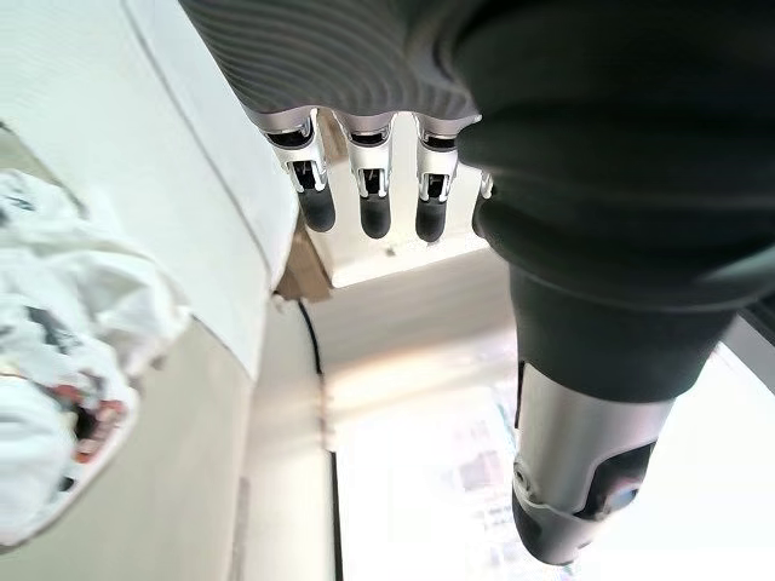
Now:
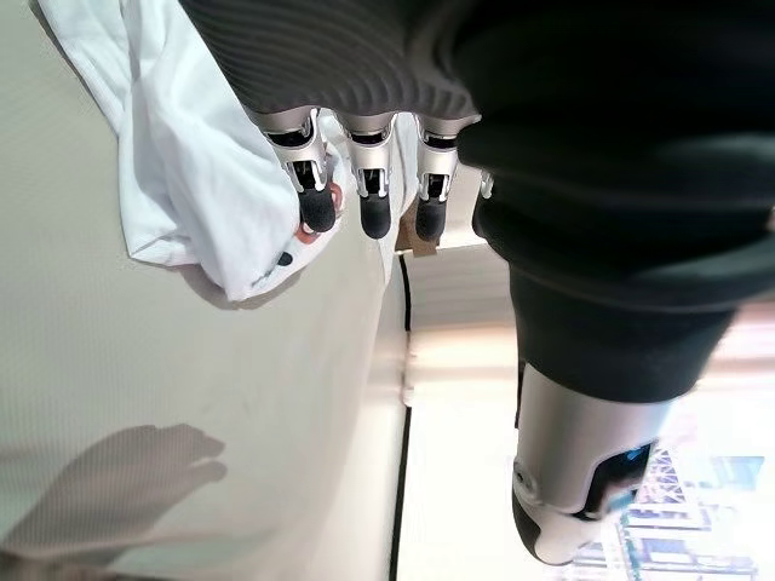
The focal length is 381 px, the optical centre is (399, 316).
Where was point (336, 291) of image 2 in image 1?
[183, 425]
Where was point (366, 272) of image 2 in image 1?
[224, 383]
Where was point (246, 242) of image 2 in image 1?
[27, 474]
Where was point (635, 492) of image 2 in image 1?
on the gripper
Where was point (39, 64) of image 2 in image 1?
out of view
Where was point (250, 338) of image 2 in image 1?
[67, 538]
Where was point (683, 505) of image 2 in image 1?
hidden
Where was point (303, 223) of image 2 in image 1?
[98, 422]
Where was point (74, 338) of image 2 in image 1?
out of view
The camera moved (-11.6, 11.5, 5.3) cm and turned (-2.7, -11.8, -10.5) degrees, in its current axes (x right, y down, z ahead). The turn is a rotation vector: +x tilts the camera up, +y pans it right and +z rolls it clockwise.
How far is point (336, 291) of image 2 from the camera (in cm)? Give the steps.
Same point in image 1: (183, 425)
Lens distortion: small
Corrected for the turn = (183, 425) rotated by (2.7, 11.8, 10.5) degrees = (266, 367)
Disparity in y = 367 − 291 = 76 px
Pixels from centre = 367 − 316 = 51 px
Depth = (focal length × move down − pixels from centre × move ahead) / disparity = (381 × 11.5 − 51 × 5.3) / 76 = (4381.5 − 270.3) / 76 = 4111.2 / 76 = 54.1 cm
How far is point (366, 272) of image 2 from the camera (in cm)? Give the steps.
Same point in image 1: (224, 383)
Lens distortion: small
Corrected for the turn = (224, 383) rotated by (2.7, 11.8, 10.5) degrees = (305, 337)
Disparity in y = 337 − 272 = 65 px
Pixels from centre = 337 − 316 = 21 px
Depth = (focal length × move down − pixels from centre × move ahead) / disparity = (381 × 11.5 − 21 × 5.3) / 65 = (4381.5 − 111.3) / 65 = 4270.2 / 65 = 65.7 cm
